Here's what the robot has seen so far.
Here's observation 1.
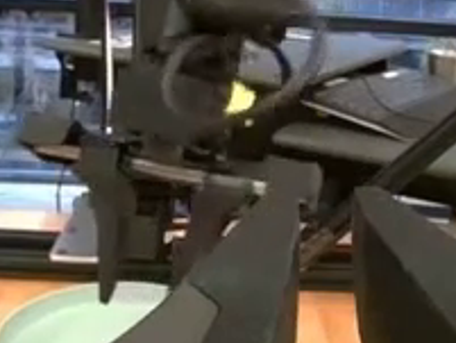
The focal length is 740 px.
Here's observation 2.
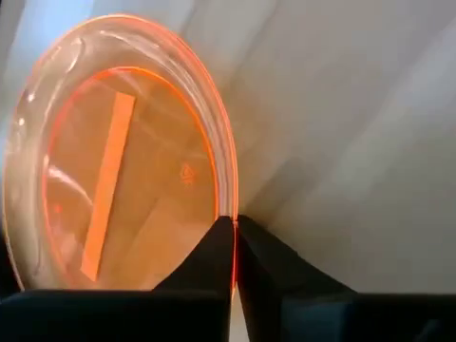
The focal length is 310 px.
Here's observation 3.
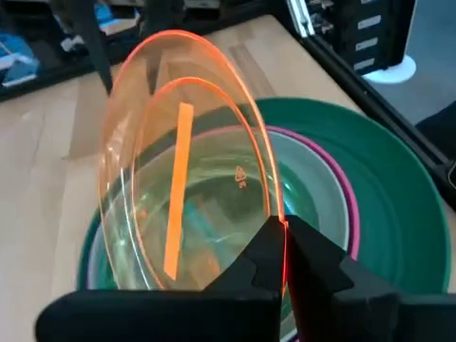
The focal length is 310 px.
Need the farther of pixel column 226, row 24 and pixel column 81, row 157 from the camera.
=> The farther one is pixel column 226, row 24.
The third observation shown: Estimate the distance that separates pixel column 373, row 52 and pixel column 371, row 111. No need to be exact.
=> Roughly 14 inches.
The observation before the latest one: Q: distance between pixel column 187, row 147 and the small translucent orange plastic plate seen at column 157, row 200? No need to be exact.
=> Roughly 1 inch in a straight line.
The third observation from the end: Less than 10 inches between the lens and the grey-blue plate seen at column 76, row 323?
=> No
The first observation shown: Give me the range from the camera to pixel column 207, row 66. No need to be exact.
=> Estimated at 16 inches.
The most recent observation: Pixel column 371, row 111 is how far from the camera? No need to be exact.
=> Its depth is about 12 inches.
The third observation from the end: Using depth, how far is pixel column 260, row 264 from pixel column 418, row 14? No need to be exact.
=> About 140 inches apart.
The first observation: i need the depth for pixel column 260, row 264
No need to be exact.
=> The depth is 3 inches.
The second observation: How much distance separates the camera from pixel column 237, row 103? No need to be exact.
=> Around 5 inches.
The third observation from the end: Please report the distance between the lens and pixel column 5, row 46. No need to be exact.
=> That's 129 inches.
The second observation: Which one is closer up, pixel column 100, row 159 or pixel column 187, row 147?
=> Pixel column 187, row 147 is nearer the lens.
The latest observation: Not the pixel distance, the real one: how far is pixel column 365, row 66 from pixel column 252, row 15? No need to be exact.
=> About 10 inches, straight-line.
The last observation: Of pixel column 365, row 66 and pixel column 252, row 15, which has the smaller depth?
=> Pixel column 252, row 15, by the look of it.
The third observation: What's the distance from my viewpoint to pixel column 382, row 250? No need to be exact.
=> 8 inches from the camera.
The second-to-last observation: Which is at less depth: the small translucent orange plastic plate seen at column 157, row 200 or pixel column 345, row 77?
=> Looks like pixel column 345, row 77.
